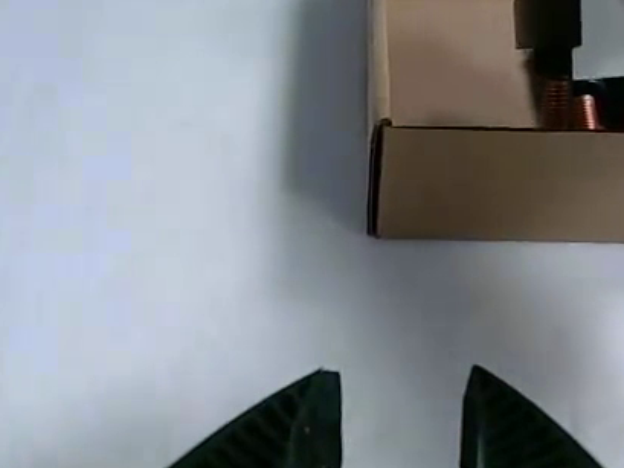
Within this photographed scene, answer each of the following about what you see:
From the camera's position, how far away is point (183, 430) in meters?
0.192

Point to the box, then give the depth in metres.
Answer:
[606,185], 0.204 metres

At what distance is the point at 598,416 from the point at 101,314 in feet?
0.498

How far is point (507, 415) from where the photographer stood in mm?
113

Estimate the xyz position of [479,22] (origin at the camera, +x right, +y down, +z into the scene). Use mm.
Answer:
(74, -93, 304)

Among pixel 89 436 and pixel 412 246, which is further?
pixel 412 246

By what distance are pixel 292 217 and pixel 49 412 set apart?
9.6cm

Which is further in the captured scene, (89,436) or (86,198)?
(86,198)

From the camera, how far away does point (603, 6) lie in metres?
0.178

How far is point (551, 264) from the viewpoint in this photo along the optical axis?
22.4cm

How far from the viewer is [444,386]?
197 millimetres

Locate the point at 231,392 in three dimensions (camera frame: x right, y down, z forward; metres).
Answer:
(-0.023, 0.046, 0.199)

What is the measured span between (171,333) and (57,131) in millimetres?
103

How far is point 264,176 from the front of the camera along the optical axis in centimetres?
25.3

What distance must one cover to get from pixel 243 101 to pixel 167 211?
0.061m

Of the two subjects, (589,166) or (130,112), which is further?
(130,112)

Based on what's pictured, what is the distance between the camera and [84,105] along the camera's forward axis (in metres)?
0.279

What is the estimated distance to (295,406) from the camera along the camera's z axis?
0.120 metres
